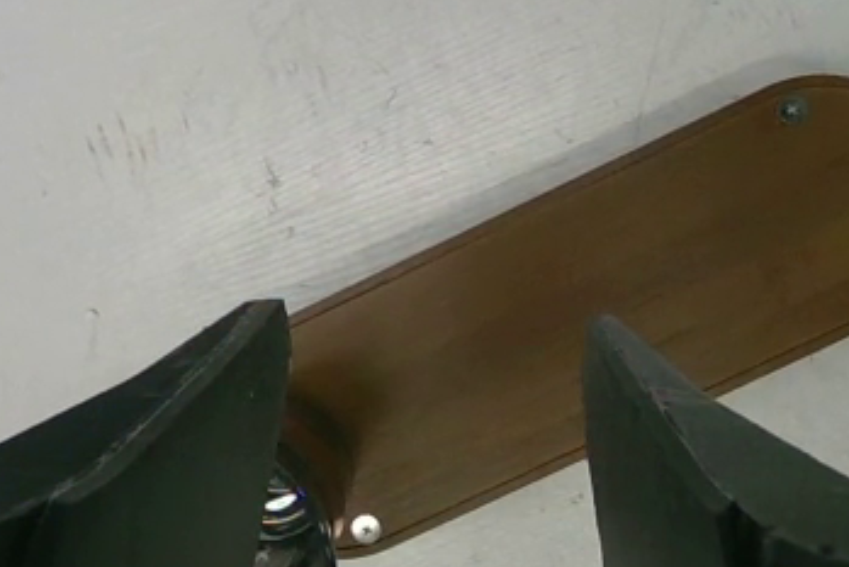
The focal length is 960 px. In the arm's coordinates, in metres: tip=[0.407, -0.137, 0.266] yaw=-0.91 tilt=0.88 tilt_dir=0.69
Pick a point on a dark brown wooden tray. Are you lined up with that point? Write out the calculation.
Dark brown wooden tray: pixel (735, 239)
Spot straight below the gripper: (475, 260)
Offset right in the picture ≈ 0.100 m
Offset up in the picture ≈ 0.010 m
Picture right, in the arm's axes = (cos(yaw), sin(yaw)) = (cos(-0.91), sin(-0.91)) = (0.614, -0.790)
Picture up, in the arm's axes = (-sin(yaw), cos(yaw)) = (0.790, 0.614)
Move = offset right × picture right + offset up × picture up = 0.100 × (0.614, -0.790) + 0.010 × (0.790, 0.614) = (0.069, -0.073) m
Goal = tip + move = (0.407, -0.137) + (0.069, -0.073) = (0.476, -0.210) m
Length of the move = √(0.069² + (-0.073)²) = 0.100 m
Lined up (within 0.02 m)? 0.100 ≥ 0.02, so no
